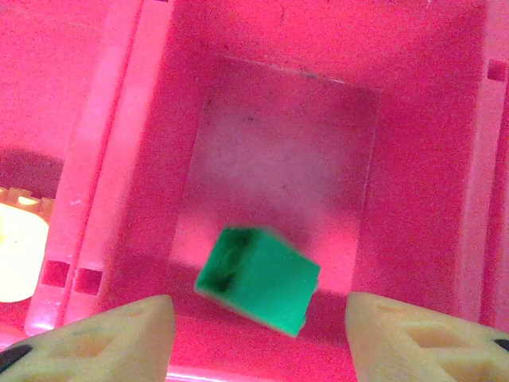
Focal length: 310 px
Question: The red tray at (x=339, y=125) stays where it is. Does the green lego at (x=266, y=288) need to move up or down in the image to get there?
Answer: up

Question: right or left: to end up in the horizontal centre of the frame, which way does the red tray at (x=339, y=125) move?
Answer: left

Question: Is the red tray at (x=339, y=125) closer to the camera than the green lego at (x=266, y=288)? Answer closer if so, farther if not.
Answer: farther

